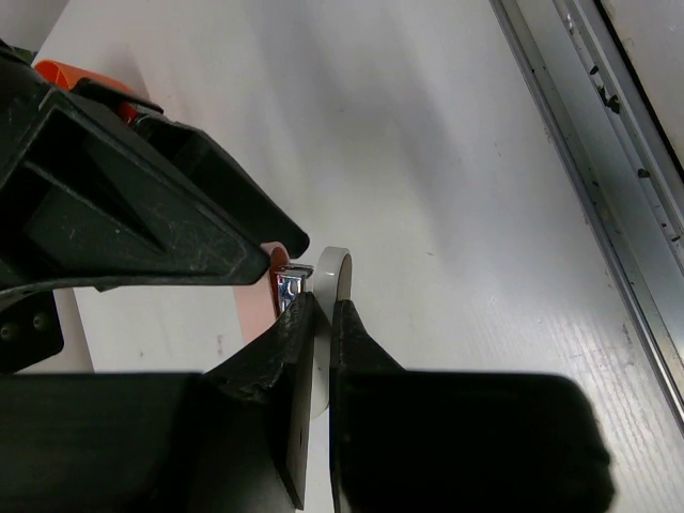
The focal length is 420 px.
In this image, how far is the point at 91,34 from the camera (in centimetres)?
58.0

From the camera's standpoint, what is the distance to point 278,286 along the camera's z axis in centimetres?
15.5

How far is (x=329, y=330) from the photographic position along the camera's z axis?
140 mm

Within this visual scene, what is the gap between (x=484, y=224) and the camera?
303 millimetres

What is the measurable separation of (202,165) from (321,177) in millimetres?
190

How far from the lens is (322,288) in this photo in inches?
5.52

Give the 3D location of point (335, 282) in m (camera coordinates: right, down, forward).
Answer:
(-0.002, 0.007, 0.140)

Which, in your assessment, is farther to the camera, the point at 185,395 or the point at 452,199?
the point at 452,199

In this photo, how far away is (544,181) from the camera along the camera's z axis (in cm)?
28.0

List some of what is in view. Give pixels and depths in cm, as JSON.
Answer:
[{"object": "pink-and-white eraser", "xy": [333, 268], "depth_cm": 14.1}]

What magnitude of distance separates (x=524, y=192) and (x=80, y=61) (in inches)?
25.25

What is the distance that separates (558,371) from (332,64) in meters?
0.302

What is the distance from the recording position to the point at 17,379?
34mm

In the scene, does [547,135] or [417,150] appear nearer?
[547,135]

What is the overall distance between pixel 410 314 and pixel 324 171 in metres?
0.148

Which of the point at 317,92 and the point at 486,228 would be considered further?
the point at 317,92

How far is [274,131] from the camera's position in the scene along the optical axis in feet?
1.335

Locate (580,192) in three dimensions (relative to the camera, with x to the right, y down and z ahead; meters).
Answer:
(0.154, -0.044, 0.269)
